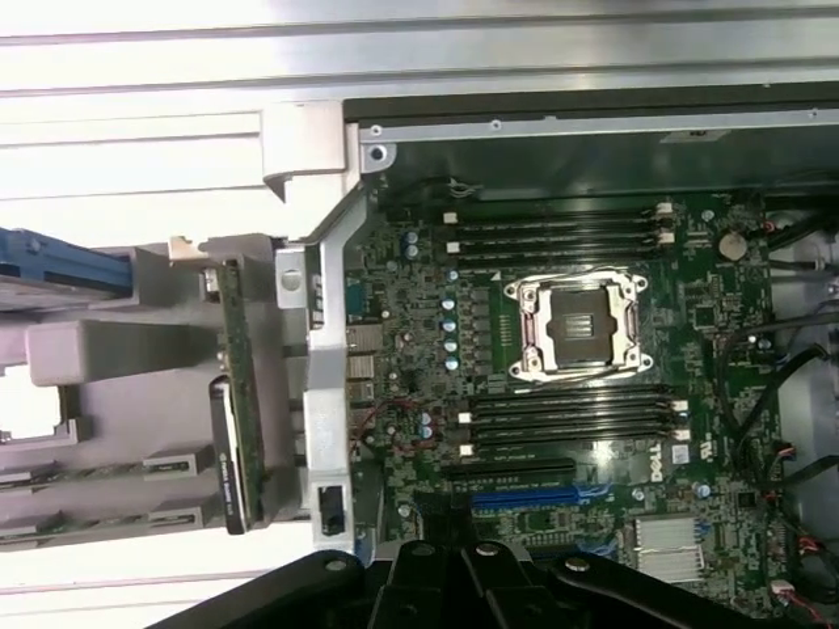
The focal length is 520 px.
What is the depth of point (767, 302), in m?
0.370
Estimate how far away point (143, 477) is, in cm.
35.2
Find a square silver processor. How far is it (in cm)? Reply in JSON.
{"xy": [578, 315], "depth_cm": 36.4}
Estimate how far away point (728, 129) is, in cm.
23.1
